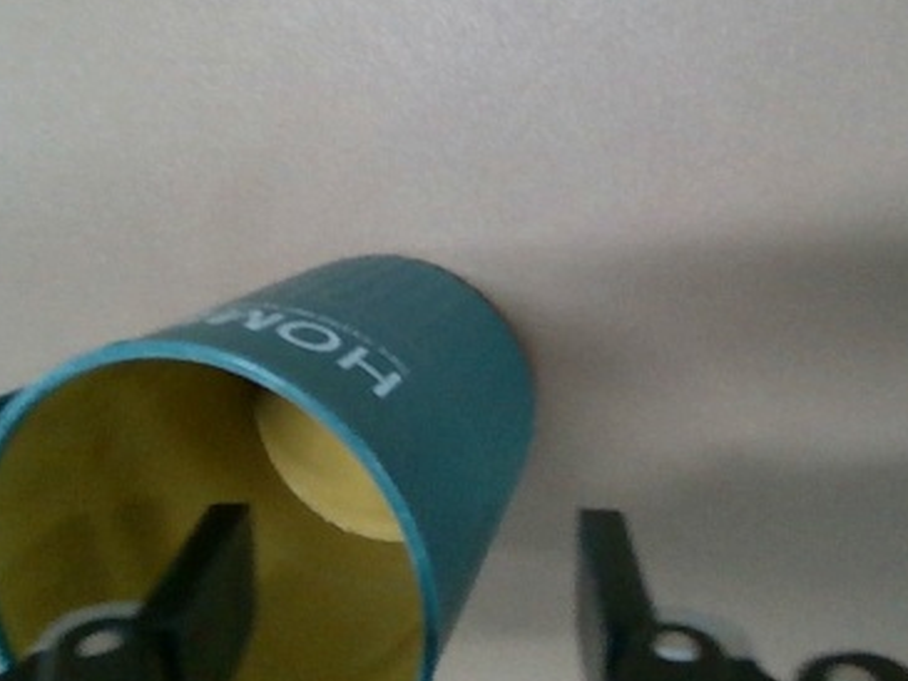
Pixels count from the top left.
- Where do I need to move, side to side and up and down, to be pointing at the cup? (in inches)
= left 0.4; up 1.2
